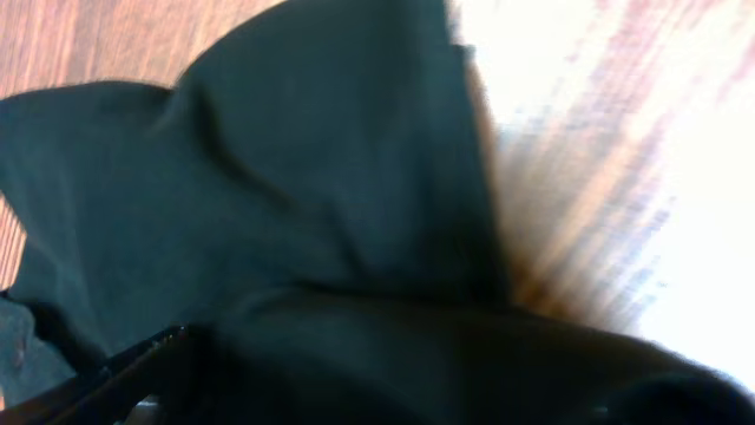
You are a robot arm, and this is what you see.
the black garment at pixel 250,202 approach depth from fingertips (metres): 0.056
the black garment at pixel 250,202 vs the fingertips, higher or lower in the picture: higher
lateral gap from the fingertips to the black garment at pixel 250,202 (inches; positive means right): -1.8
